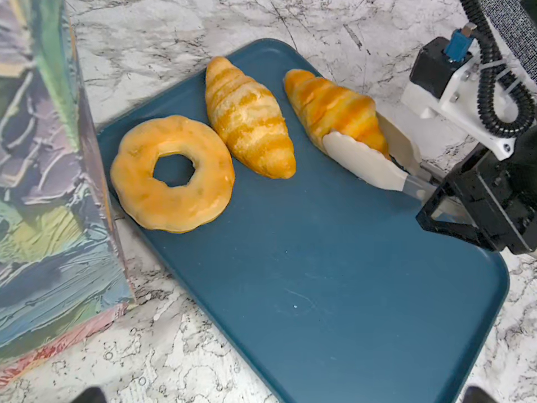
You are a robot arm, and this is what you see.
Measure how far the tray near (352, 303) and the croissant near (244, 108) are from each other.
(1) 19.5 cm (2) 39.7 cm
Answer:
1
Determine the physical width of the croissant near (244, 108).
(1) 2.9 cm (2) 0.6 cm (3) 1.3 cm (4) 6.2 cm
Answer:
4
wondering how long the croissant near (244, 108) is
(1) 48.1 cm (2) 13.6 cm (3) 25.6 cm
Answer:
2
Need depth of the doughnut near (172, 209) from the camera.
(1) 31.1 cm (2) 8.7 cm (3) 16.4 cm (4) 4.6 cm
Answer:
1
